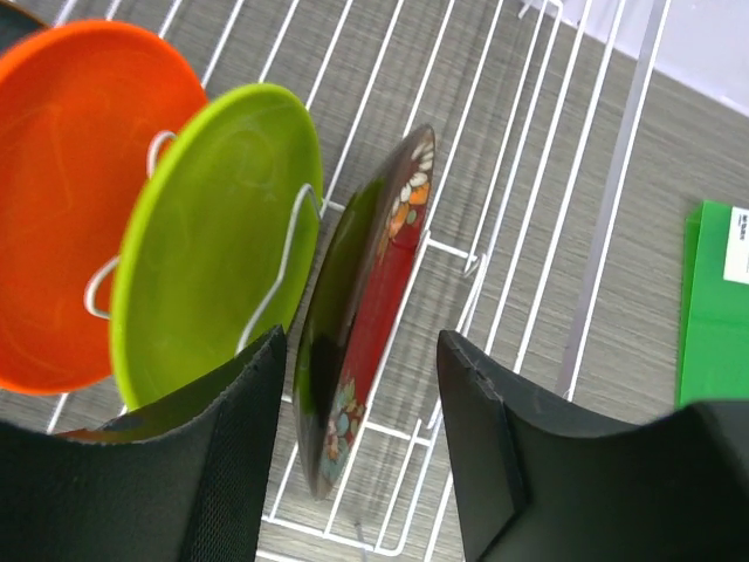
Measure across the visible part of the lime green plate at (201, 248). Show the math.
Physical size ≈ 12.6 cm
Opposite edges: (120, 391), (290, 92)
Size in pixels = √((290 − 120)² + (391 − 92)²) = 344 px
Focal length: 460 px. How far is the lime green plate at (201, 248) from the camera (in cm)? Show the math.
Distance = focal length × physical size / size in pixels = 460 × 12.6 / 344 = 16.8 cm
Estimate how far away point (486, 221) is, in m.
0.301
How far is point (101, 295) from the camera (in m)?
0.187
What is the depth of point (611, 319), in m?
0.309
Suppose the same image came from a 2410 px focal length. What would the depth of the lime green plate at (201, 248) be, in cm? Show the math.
Distance = focal length × physical size / size in pixels = 2410 × 12.6 / 344 = 88.3 cm
